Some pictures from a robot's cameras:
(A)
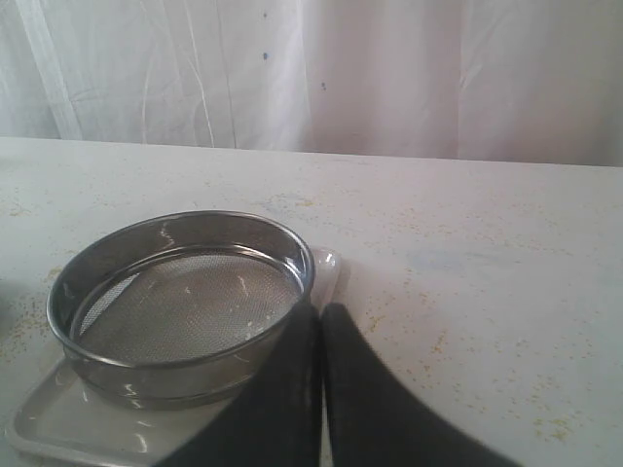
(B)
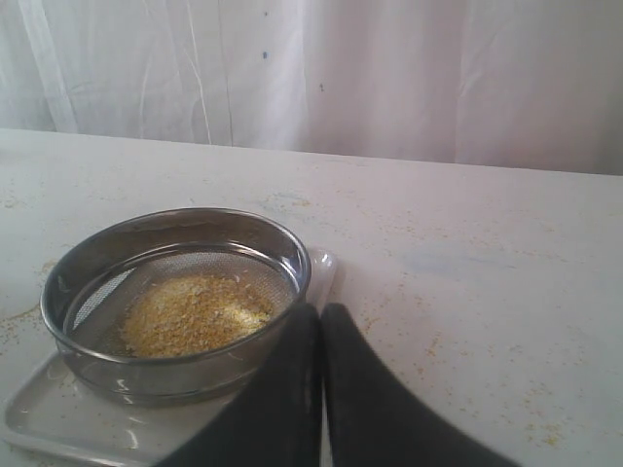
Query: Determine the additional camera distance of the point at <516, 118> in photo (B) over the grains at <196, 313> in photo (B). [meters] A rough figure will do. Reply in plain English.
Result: The point at <516, 118> in photo (B) is more remote from the camera than the grains at <196, 313> in photo (B) by 0.34m.
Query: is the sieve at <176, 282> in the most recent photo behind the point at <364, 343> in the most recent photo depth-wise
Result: Yes
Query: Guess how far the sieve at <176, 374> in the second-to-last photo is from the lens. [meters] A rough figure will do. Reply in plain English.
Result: The range from the camera to the sieve at <176, 374> in the second-to-last photo is 0.31m.
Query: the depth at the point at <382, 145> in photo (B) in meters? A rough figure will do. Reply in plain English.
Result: Relative to the camera, the point at <382, 145> in photo (B) sits at a depth of 0.80m.
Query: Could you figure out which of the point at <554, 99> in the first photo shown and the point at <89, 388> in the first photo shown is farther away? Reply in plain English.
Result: Of the two, the point at <554, 99> in the first photo shown and the point at <89, 388> in the first photo shown, the farther is the point at <554, 99> in the first photo shown.
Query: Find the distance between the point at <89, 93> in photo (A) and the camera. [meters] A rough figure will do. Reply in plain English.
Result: From where the picture was taken, the point at <89, 93> in photo (A) is about 0.95m away.
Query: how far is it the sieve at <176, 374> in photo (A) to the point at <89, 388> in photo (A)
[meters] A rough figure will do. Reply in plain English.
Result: A string stretched from the sieve at <176, 374> in photo (A) to the point at <89, 388> in photo (A) would measure 0.09m.
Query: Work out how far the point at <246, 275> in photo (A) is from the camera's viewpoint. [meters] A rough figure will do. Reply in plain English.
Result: From the lens, the point at <246, 275> in photo (A) is about 0.47m away.
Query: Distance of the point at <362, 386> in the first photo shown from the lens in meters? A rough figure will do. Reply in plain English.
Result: The point at <362, 386> in the first photo shown is at a depth of 0.08m.
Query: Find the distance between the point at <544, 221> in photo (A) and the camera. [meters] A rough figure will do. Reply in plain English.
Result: The point at <544, 221> in photo (A) has a depth from the camera of 0.54m.
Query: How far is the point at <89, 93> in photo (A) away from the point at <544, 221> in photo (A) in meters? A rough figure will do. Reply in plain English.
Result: A straight line from the point at <89, 93> in photo (A) to the point at <544, 221> in photo (A) would be 0.84m long.
